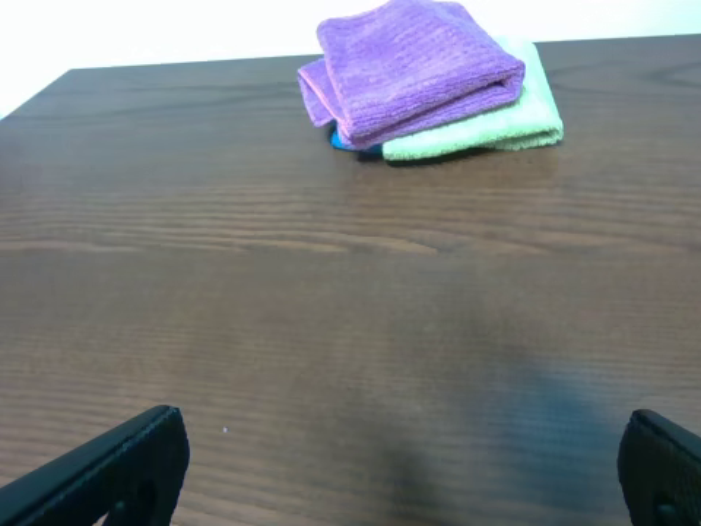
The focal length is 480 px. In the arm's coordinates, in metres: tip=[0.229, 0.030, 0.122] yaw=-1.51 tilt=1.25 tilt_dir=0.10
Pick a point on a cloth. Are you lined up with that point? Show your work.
Cloth: at (412, 72)
Spot straight below the gripper: below the image
Error right in the image ~ 0.004 m
Error up in the image ~ 0.316 m
Image right, in the arm's axes = (cos(yaw), sin(yaw)) = (cos(-1.51), sin(-1.51)) = (0.061, -0.998)
Image up, in the arm's axes = (-sin(yaw), cos(yaw)) = (0.998, 0.061)
Move = error right * image right + error up * image up = 0.004 * (0.061, -0.998) + 0.316 * (0.998, 0.061) = (0.316, 0.015) m
New position = tip + move = (0.229, 0.030) + (0.316, 0.015) = (0.545, 0.045) m
Length of the move = sqrt(0.316**2 + 0.015**2) = 0.316 m
Lined up (within 0.02 m)? 0.316 >= 0.02, so no
